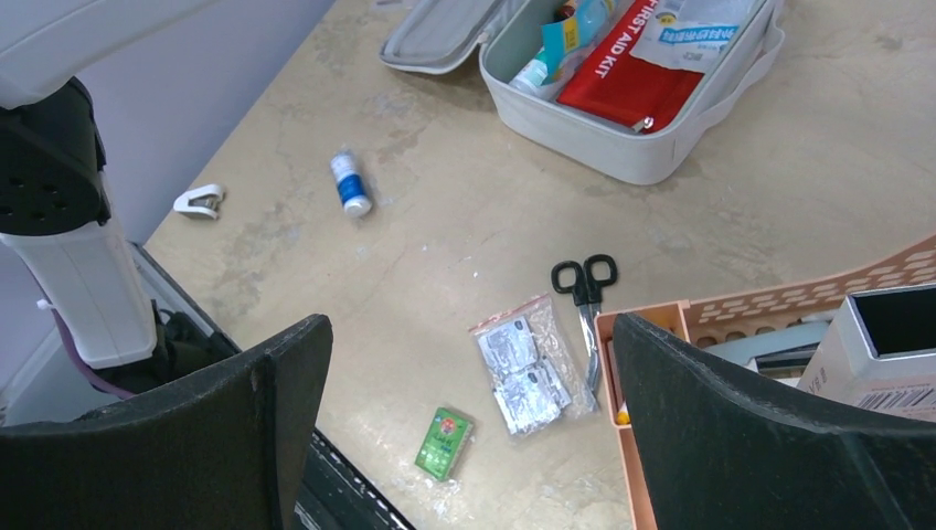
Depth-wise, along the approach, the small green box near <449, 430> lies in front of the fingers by 8.3 cm.
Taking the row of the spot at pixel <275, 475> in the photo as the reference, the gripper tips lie above it.
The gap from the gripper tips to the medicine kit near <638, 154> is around 33.8 cm.
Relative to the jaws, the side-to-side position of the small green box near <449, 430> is 2.4 cm left.
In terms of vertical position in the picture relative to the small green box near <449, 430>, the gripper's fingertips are further up.
